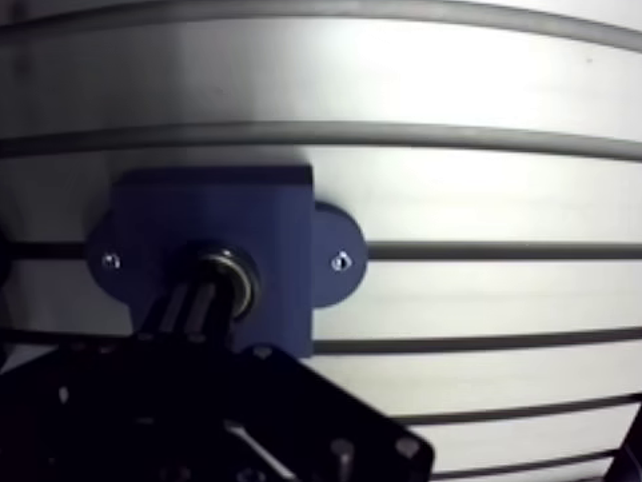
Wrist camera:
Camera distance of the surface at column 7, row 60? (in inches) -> ~6.8 in
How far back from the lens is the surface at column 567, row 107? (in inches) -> ~7.5 in
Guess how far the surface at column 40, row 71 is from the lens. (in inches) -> ~7.0 in
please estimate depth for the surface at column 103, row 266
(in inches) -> ~8.0 in
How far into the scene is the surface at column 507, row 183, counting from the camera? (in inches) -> ~8.1 in
